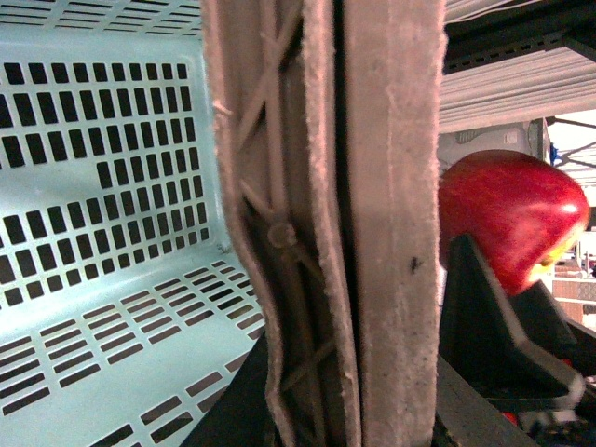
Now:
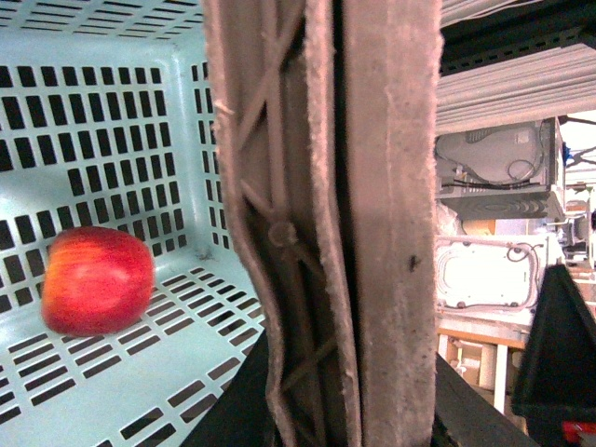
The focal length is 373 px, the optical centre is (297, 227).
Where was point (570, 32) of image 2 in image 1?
[564, 33]
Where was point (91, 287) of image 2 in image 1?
moved
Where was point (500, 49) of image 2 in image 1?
[495, 50]
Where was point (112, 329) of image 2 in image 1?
moved
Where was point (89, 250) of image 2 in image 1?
moved
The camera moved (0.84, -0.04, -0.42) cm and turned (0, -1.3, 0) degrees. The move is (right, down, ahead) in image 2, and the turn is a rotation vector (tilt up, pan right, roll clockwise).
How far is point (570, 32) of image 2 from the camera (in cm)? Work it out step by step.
Match in image 1: (564, 33)
Lens distortion: small
Corrected for the turn = (564, 33) rotated by (0, 1.3, 0) degrees = (577, 30)
Disparity in x = 577 - 570 = 7 px, too small to triangulate
Estimated depth ≈ 60.6 cm
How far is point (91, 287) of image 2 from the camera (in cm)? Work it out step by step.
Match in image 1: it moved, so can't triangulate
Estimated depth ≈ 24.6 cm
